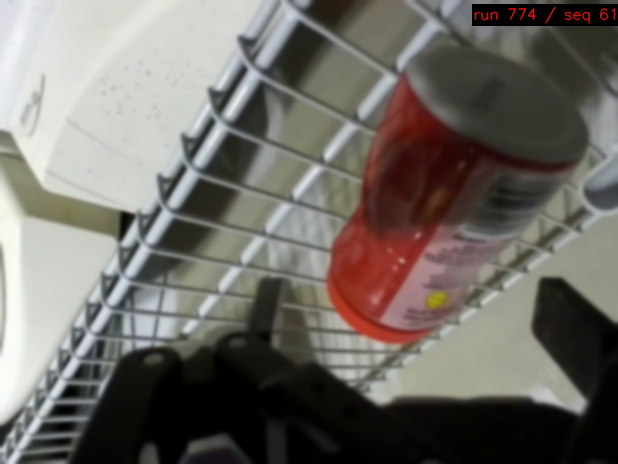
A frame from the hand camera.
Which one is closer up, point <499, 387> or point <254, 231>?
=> point <254, 231>
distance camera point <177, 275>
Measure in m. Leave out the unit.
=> 0.253
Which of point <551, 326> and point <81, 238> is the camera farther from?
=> point <81, 238>
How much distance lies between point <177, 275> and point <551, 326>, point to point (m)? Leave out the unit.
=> 0.181
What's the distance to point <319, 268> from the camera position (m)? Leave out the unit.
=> 0.289
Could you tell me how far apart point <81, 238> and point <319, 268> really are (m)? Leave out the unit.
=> 0.338
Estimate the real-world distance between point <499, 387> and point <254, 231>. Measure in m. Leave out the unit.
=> 0.309
